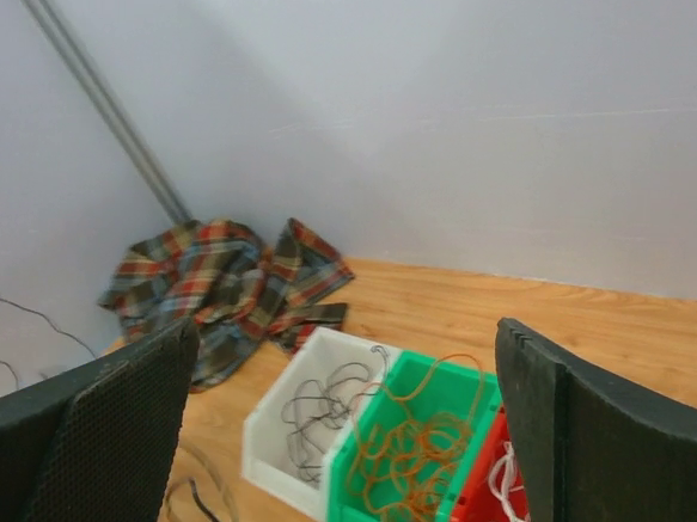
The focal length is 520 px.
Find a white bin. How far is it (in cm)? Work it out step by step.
Location: (286, 458)
Opposite edges: (275, 496), (345, 335)
Size in pixels = √((345 - 275)² + (496 - 335)²) = 176 px
Physical size ≈ 18.3 cm
Distance from the camera = focal length · physical size / size in pixels = 520 · 18.3 / 176 = 54.1 cm
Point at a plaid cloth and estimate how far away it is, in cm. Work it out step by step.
Location: (202, 272)
Opposite edges: (125, 335), (332, 248)
Size in pixels = √((332 - 125)² + (335 - 248)²) = 225 px
Physical size ≈ 36.5 cm
Distance from the camera = focal length · physical size / size in pixels = 520 · 36.5 / 225 = 84.4 cm
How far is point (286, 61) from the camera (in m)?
0.623
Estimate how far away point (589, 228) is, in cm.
57.6
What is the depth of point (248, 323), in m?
0.745
